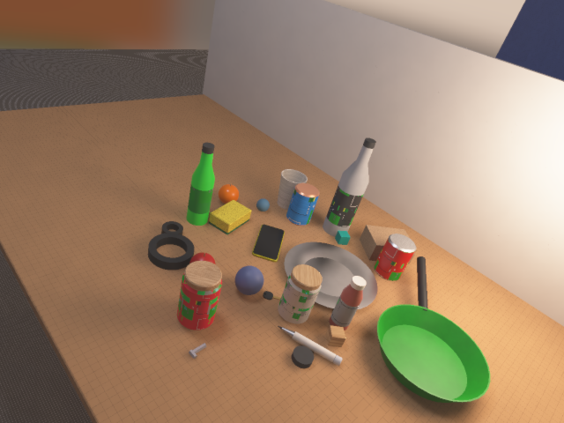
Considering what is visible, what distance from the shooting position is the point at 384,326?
93.5 cm

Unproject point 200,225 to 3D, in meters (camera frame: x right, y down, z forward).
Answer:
(-0.225, 0.037, 1.095)

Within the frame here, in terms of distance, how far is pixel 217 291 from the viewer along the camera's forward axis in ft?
2.519

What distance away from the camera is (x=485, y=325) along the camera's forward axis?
1055 millimetres

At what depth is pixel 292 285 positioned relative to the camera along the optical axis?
0.845 metres

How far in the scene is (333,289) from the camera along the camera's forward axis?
3.330 feet

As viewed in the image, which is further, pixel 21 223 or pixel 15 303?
pixel 15 303

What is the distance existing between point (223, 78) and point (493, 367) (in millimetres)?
1489

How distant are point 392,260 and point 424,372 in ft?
0.945

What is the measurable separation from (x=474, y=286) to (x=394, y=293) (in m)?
0.277

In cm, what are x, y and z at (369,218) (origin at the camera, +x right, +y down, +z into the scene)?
(28.5, 2.4, 134.9)

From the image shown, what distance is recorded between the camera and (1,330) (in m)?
1.546

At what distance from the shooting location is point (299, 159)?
158.9 cm

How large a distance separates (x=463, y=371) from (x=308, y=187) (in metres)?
0.597

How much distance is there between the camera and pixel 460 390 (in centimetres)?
86.0

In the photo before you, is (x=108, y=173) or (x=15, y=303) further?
(x=15, y=303)

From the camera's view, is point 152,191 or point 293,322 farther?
point 152,191
